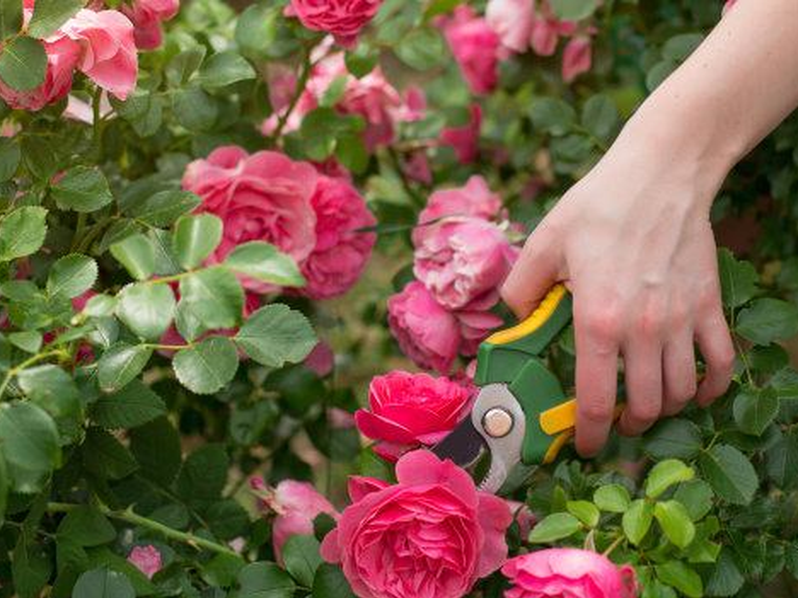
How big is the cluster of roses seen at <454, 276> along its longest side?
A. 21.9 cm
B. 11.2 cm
B
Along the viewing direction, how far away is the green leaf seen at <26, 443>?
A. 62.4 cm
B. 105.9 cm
A
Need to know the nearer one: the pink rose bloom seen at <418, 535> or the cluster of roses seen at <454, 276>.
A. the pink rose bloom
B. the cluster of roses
A
